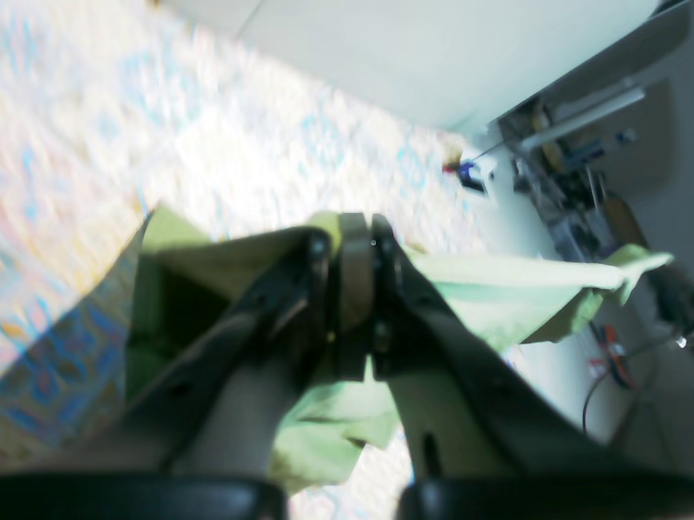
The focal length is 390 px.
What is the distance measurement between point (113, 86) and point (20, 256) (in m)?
0.20

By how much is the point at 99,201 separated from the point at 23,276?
0.09 m

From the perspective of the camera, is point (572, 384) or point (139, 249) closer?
point (139, 249)

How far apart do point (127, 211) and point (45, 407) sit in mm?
172

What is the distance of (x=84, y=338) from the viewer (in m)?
0.30

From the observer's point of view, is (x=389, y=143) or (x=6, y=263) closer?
(x=6, y=263)

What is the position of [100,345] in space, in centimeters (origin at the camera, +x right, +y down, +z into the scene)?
(-19.2, 6.7, 30.7)

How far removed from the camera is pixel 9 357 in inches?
10.62

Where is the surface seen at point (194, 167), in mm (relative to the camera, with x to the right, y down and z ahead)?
(-164, -100, 425)

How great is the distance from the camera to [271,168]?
49.9cm

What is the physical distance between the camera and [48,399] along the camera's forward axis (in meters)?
0.28

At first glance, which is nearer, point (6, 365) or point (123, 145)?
point (6, 365)

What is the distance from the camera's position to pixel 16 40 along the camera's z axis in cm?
35.3

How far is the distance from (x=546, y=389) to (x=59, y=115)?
900mm

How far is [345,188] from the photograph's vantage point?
1.910 feet

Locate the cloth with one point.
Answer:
(504, 278)

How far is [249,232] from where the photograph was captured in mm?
441

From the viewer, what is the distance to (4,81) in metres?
0.33
